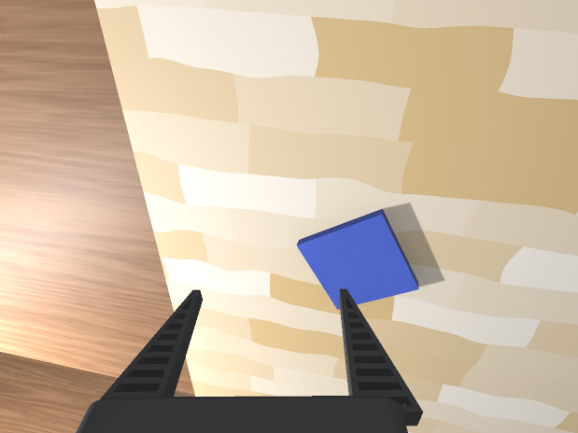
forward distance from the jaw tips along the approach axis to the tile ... 5.0 cm
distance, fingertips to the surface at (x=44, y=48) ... 18.5 cm
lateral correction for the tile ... right
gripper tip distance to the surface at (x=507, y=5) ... 15.0 cm
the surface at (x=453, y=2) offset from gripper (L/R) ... right 7.5 cm
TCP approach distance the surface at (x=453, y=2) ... 6.1 cm
